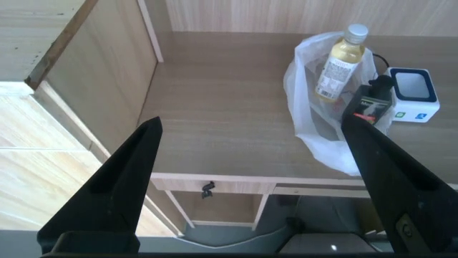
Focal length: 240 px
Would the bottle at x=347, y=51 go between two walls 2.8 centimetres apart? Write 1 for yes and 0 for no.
0
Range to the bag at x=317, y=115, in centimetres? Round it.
Roughly 52 centimetres
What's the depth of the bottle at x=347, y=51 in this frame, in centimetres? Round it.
Roughly 45 centimetres
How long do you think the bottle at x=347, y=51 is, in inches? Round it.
Roughly 7 inches
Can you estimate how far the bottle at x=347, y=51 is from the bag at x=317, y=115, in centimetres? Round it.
Roughly 14 centimetres
